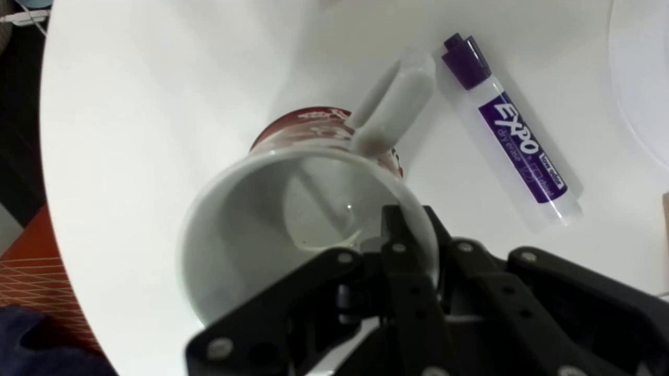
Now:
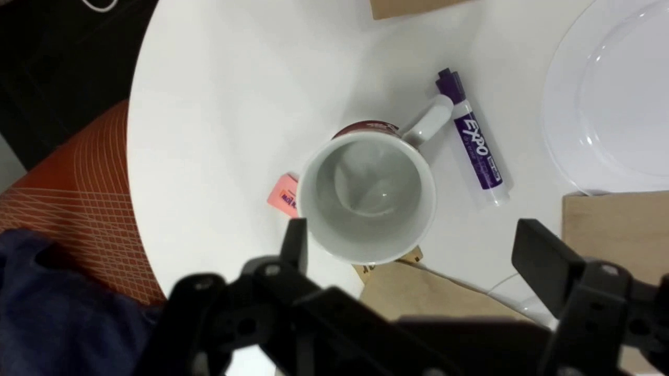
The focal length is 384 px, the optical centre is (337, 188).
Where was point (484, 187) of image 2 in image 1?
[540, 200]
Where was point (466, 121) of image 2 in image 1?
[498, 107]
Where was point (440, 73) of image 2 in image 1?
[447, 43]
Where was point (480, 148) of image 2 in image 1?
[525, 144]
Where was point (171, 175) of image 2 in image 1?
[111, 241]
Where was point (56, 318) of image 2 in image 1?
out of view
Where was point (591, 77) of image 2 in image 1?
out of view
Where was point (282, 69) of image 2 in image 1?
[225, 77]
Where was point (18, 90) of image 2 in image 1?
[15, 154]
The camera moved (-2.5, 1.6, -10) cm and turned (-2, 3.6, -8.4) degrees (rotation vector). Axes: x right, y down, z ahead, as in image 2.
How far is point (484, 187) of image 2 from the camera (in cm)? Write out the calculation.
Match in image 1: (540, 200)
Lens distortion: small
Corrected for the turn = (540, 200) rotated by (2, -3.6, 8.4) degrees = (507, 213)
Parallax in y = 213 − 187 = 26 px
Pixels from centre = 213 − 188 = 25 px
Depth = (focal length × move down − pixels from centre × move ahead) / parallax = (384 × 1.6 − 25 × (-10)) / 26 = (614.4 − (-250)) / 26 = 864.4 / 26 = 33.2 cm
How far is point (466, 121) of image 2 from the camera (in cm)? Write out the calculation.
Match in image 1: (498, 107)
Lens distortion: small
Corrected for the turn = (498, 107) rotated by (2, -3.6, 8.4) degrees = (482, 117)
Parallax in x = 482 − 466 = 16 px
Pixels from centre = 482 − 337 = 145 px
Depth = (focal length × move right − pixels from centre × move ahead) / parallax = (384 × (-2.5) − 145 × (-10)) / 16 = (-960 − (-1450)) / 16 = 490 / 16 = 30.6 cm
